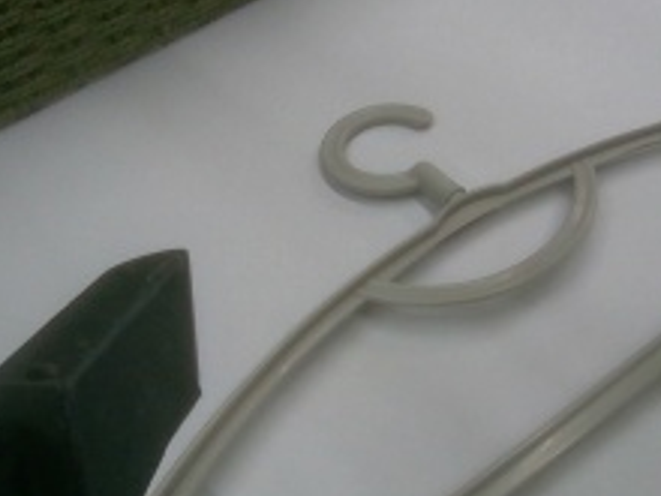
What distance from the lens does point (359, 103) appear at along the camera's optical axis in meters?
0.337

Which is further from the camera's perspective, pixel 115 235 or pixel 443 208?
pixel 115 235

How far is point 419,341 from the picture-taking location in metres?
0.245

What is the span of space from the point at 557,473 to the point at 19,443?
0.597 feet

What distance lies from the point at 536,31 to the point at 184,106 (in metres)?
0.199

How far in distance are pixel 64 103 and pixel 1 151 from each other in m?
0.042

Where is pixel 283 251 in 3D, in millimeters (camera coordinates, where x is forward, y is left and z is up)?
(280, 19, -1)

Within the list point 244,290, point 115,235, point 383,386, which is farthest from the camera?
point 115,235

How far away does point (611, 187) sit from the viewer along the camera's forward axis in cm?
28.2

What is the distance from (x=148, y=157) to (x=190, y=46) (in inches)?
3.60

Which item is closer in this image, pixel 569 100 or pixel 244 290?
pixel 244 290

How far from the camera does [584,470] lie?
207 millimetres

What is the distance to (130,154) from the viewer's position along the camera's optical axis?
32.9 centimetres

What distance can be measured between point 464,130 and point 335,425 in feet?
0.527

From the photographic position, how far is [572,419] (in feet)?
0.697

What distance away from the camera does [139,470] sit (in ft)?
0.267

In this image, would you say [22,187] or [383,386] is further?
[22,187]

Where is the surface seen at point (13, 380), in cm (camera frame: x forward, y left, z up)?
(6.7, 3.1, -1.3)

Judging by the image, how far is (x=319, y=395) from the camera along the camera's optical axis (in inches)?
9.28

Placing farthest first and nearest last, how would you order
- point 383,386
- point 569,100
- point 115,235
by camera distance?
point 569,100 → point 115,235 → point 383,386

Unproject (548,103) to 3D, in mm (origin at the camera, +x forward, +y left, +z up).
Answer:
(321, -110, 73)

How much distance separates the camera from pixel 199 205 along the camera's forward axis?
0.303 meters

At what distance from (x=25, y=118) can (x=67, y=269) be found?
11.4 cm
